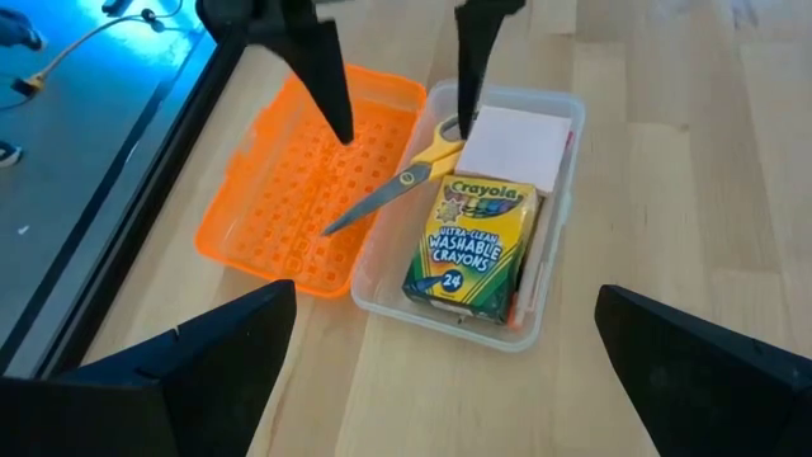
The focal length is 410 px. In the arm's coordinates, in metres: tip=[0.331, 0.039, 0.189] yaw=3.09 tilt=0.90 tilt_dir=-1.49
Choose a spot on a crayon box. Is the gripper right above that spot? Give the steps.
Crayon box: at (472, 241)
Where the gripper would land: (474, 409)
Error right in the picture ≈ 0.009 m
Error up in the picture ≈ 0.103 m
Picture right, in the arm's axes = (cos(yaw), sin(yaw)) = (cos(3.09), sin(3.09)) = (-0.999, 0.052)
Picture up, in the arm's axes = (-sin(yaw), cos(yaw)) = (-0.052, -0.999)
Move = error right × picture right + error up × picture up = 0.009 × (-0.999, 0.052) + 0.103 × (-0.052, -0.999) = (-0.014, -0.102) m
New position = tip + move = (0.331, 0.039) + (-0.014, -0.102) = (0.317, -0.063) m
Length of the move = √((-0.014)² + (-0.102)²) = 0.103 m
Lined up (within 0.02 m)? 0.103 ≥ 0.02, so no
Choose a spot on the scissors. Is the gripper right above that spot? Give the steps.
Scissors: at (395, 184)
Where the gripper would land: (474, 409)
Error right in the picture ≈ -0.046 m
Error up in the picture ≈ 0.155 m
Picture right, in the arm's axes = (cos(yaw), sin(yaw)) = (cos(3.09), sin(3.09)) = (-0.999, 0.052)
Picture up, in the arm's axes = (-sin(yaw), cos(yaw)) = (-0.052, -0.999)
Move = error right × picture right + error up × picture up = -0.046 × (-0.999, 0.052) + 0.155 × (-0.052, -0.999) = (0.038, -0.157) m
New position = tip + move = (0.331, 0.039) + (0.038, -0.157) = (0.369, -0.118) m
Length of the move = √(0.038² + (-0.157)²) = 0.162 m
Lined up (within 0.02 m)? 0.162 ≥ 0.02, so no
